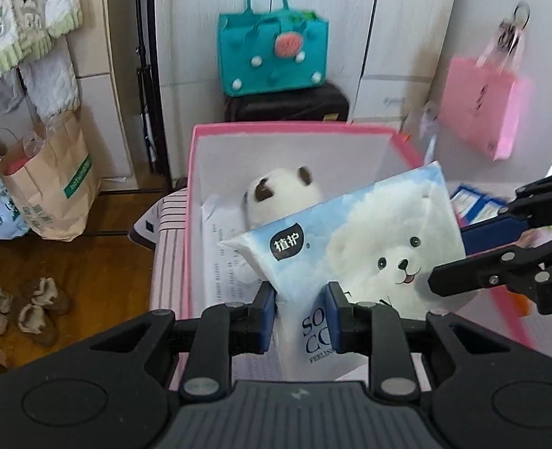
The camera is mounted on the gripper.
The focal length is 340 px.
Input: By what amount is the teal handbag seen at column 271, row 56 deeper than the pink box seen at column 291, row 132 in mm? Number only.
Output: 489
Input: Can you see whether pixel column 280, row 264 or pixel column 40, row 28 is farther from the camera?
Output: pixel column 40, row 28
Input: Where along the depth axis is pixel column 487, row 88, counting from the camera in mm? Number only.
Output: 831
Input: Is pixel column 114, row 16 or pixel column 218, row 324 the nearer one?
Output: pixel column 218, row 324
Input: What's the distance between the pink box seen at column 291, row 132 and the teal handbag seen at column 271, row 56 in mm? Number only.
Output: 603
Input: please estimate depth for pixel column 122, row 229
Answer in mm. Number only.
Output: 1186
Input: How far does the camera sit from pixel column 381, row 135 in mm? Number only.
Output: 326
